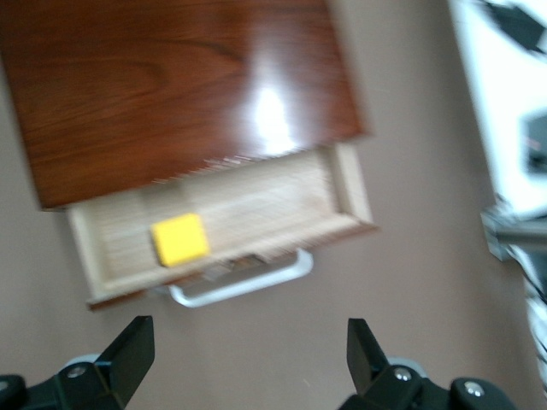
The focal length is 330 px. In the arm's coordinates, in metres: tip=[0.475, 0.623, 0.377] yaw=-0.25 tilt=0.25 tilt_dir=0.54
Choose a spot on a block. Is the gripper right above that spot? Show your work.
Block: pixel (179, 238)
Where the gripper would land: (231, 270)
Error right in the image ≈ -0.059 m
Error up in the image ≈ 0.038 m
Image right, in the arm's axes = (cos(yaw), sin(yaw)) = (cos(-0.25), sin(-0.25)) = (0.969, -0.247)
Image up, in the arm's axes = (-sin(yaw), cos(yaw)) = (0.247, 0.969)
Move = error right × image right + error up × image up = -0.059 × (0.969, -0.247) + 0.038 × (0.247, 0.969) = (-0.048, 0.051) m
Goal = tip + move = (0.475, 0.623) + (-0.048, 0.051) = (0.427, 0.674) m
Distance to move = √((-0.048)² + 0.051²) = 0.070 m
Lined up (within 0.02 m)? 0.070 ≥ 0.02, so no
